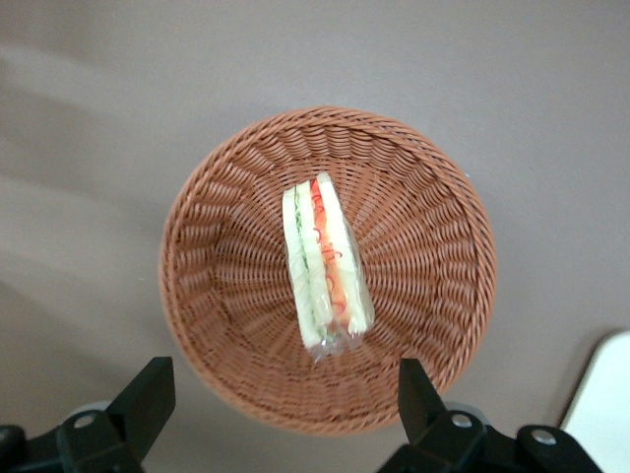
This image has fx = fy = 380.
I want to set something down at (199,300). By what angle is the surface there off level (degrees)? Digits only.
59

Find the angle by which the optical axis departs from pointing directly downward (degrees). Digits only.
8

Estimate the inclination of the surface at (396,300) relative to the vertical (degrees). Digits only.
85

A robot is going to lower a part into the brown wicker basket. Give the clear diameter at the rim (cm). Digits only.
27.5

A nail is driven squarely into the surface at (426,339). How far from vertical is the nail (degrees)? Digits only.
57

